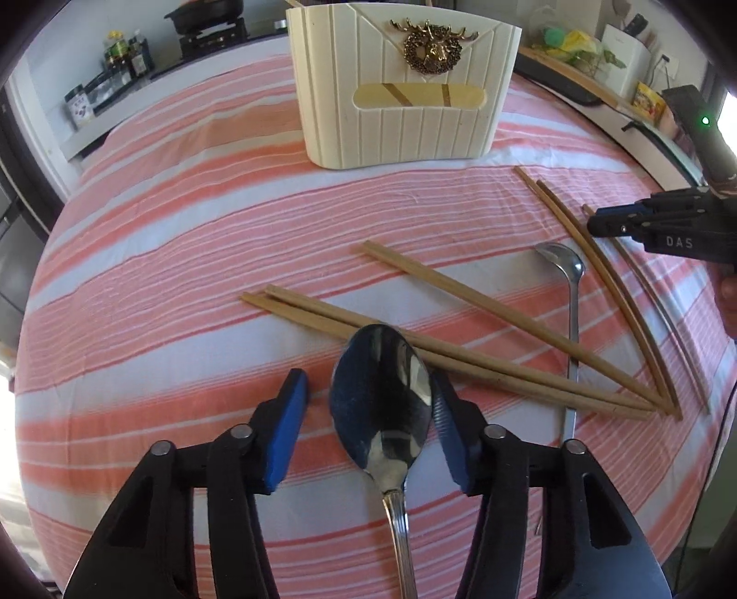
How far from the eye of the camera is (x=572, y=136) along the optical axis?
25.9 cm

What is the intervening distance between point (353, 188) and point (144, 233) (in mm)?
164

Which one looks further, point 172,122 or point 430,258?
point 172,122

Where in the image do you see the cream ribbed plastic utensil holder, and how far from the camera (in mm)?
(396, 92), 145 mm

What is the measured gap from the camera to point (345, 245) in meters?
0.157

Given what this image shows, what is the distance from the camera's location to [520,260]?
15.4 centimetres

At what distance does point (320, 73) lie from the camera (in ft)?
0.411

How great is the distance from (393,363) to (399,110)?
161 millimetres

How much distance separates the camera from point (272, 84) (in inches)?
12.00

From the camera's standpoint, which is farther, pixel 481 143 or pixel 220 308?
pixel 481 143

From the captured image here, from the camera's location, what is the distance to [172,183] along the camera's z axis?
191 millimetres

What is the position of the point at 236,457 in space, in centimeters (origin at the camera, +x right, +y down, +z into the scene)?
(-3.5, 4.2, 6.5)

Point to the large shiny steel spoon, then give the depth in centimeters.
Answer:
(383,401), 9.4 centimeters

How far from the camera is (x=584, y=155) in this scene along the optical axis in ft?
0.769

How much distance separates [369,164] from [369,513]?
21.2cm

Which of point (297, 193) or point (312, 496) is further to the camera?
point (297, 193)

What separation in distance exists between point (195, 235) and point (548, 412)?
231 millimetres

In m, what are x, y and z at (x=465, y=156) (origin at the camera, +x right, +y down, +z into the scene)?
(0.082, -0.121, 0.201)

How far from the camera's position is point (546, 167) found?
0.208 metres
